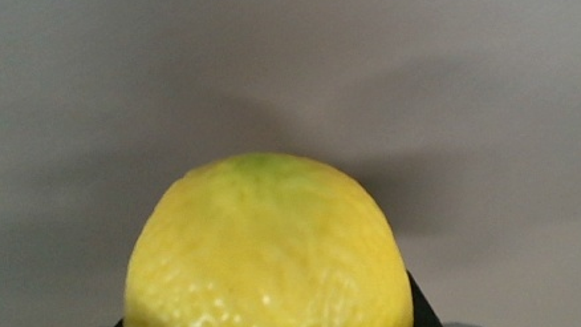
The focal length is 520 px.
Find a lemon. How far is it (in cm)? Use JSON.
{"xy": [269, 302], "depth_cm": 9.7}
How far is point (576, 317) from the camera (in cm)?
19.8
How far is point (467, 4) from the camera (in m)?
0.146
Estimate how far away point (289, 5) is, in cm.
14.7
